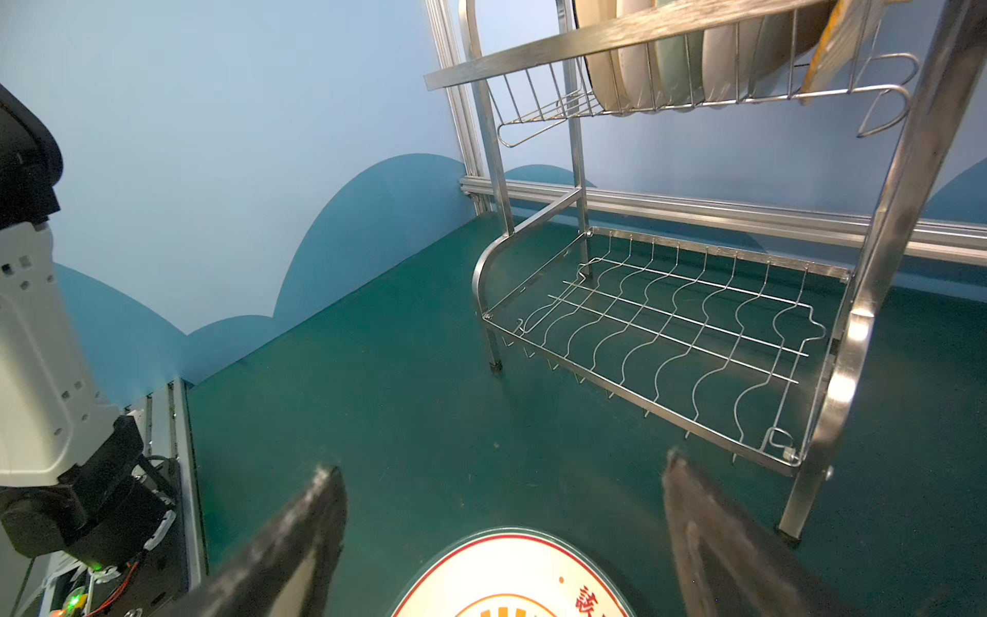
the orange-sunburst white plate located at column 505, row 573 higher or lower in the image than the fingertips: lower
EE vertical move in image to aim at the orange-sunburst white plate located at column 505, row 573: down
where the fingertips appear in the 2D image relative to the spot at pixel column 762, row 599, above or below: above
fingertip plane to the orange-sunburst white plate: 0.092 metres
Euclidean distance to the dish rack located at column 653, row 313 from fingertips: 0.446 metres
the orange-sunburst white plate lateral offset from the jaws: right: 0.008 metres
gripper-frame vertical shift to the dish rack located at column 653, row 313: down: 0.156 metres
